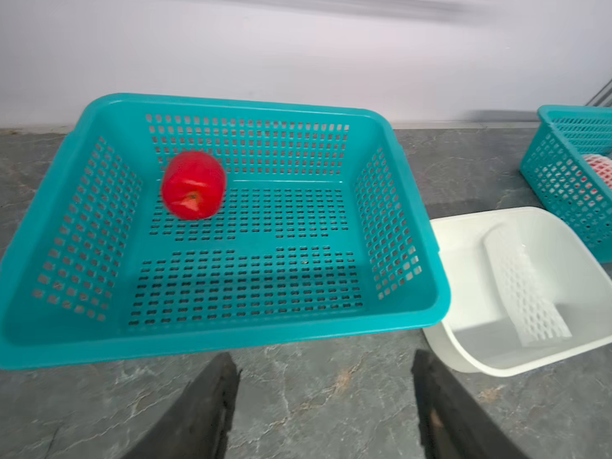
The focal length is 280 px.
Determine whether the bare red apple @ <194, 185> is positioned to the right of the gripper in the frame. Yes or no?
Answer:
no
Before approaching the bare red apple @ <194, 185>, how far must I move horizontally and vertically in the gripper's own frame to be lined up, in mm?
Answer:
139 left and 32 down
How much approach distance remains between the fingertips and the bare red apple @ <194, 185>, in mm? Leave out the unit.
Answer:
230
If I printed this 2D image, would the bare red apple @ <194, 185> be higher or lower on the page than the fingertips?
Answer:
higher
